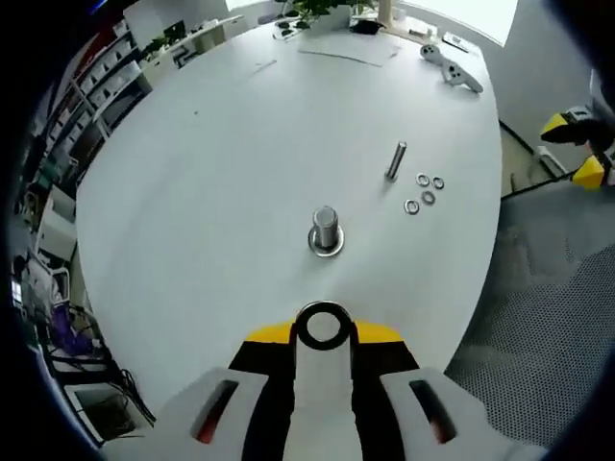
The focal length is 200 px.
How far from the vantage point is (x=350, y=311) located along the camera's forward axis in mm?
191

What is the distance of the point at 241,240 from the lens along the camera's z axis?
222 millimetres

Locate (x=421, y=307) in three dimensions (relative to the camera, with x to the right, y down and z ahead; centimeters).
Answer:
(10.7, 7.8, 18.6)

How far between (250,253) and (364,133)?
8.81 inches

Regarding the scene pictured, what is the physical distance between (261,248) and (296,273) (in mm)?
48

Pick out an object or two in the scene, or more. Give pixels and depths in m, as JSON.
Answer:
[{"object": "white bench", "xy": [211, 173], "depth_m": 0.259}, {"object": "washer", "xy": [323, 327], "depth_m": 0.187}, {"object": "upright stud", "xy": [326, 229], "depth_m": 0.154}]

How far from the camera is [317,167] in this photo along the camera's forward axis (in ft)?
0.813

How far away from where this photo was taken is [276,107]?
0.985 ft

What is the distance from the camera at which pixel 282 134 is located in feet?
0.894

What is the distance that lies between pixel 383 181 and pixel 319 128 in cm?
12.6

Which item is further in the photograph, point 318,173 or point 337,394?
point 318,173

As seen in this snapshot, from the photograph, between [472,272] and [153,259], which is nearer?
[472,272]

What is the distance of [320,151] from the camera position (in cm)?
25.7

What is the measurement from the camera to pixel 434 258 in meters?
0.201

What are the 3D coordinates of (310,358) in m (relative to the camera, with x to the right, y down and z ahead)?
(-0.009, 0.126, 0.177)

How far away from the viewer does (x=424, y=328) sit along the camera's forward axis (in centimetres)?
17.8

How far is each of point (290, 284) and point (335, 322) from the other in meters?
0.060

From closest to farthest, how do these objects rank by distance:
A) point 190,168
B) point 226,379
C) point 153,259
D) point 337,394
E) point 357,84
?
point 226,379 → point 337,394 → point 153,259 → point 190,168 → point 357,84
